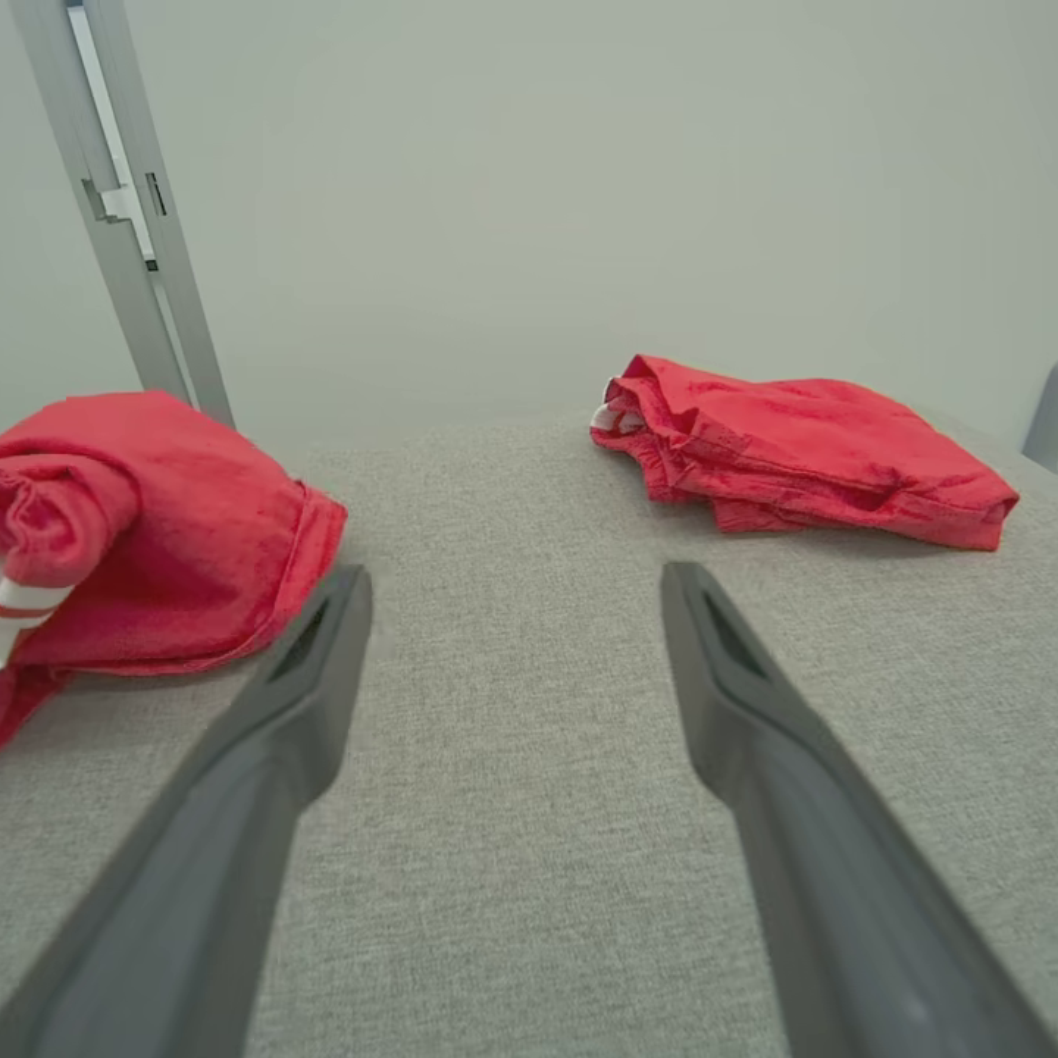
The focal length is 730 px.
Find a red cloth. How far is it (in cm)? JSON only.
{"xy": [805, 453], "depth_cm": 30.9}
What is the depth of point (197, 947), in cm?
5.8
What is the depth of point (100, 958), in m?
0.05
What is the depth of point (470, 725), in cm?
23.9
